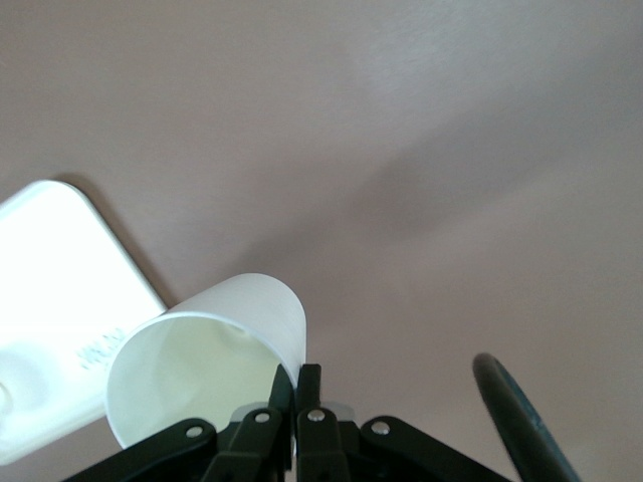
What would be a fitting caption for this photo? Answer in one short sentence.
A black gripper at the rim of a white cup, beside a white tray-like object.
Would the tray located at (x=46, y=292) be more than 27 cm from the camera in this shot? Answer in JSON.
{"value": true}
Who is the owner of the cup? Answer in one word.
Unknown
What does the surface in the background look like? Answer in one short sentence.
It is a plain, smooth, greyish-brown surface with soft shadows on it.
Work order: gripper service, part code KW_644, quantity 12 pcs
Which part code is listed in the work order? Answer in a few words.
KW_644
